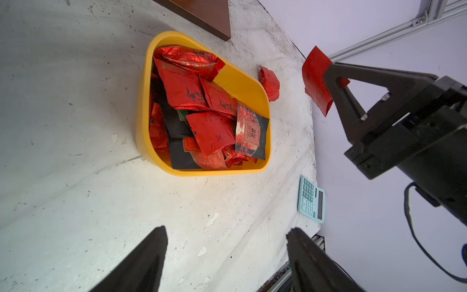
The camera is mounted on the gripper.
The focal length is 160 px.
Query: Tell me how far the end effector's fingertips are from the red tea bag @ (182,85).
Result: 6.3 inches
